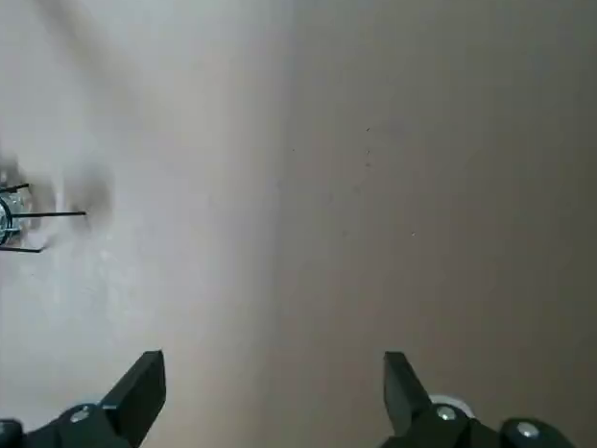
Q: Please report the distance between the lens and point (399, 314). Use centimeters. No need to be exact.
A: Approximately 60 centimeters
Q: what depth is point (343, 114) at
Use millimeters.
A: Approximately 588 millimeters
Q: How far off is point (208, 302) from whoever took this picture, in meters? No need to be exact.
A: Approximately 0.63 meters
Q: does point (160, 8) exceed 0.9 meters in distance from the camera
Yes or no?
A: No
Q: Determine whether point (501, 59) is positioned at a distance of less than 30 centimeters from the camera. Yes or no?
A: No
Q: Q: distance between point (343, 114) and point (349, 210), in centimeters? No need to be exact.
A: Approximately 15 centimeters
